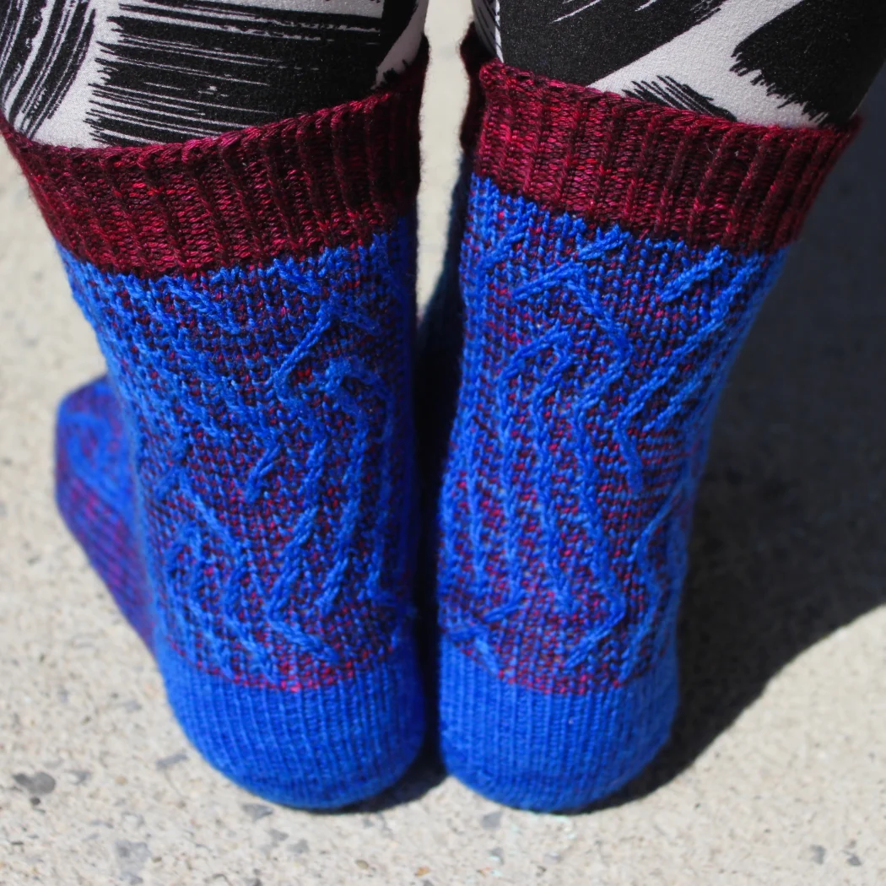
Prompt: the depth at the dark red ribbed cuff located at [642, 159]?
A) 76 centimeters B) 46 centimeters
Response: B

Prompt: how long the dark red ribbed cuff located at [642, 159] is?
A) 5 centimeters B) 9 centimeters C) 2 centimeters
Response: B

